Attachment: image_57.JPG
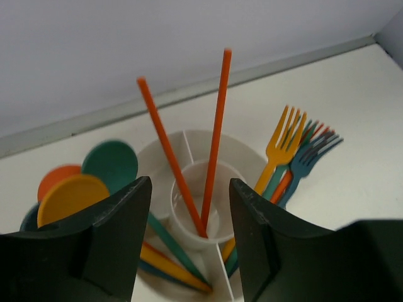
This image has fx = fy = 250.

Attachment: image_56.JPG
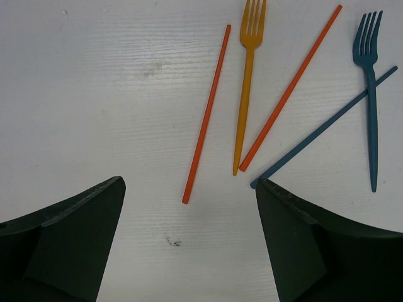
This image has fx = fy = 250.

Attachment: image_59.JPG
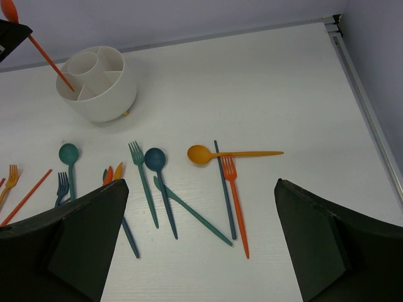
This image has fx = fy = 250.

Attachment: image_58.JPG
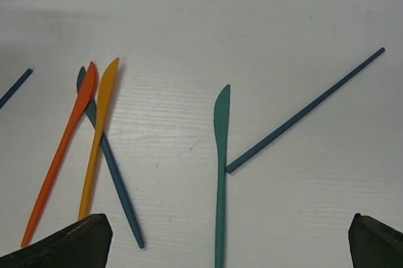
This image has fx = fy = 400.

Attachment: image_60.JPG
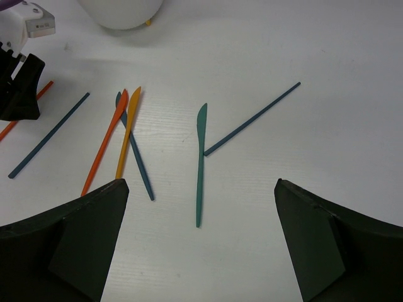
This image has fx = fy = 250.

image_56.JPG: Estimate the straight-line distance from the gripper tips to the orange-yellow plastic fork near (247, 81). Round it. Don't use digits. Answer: fourteen centimetres
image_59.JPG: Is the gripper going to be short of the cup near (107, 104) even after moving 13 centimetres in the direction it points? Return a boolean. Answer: true
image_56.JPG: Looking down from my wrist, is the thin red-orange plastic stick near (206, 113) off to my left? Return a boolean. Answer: false
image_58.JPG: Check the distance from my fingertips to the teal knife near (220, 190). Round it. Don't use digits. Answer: twenty-two centimetres
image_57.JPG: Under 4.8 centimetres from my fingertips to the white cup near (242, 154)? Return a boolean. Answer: false
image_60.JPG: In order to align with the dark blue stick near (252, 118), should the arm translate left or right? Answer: right
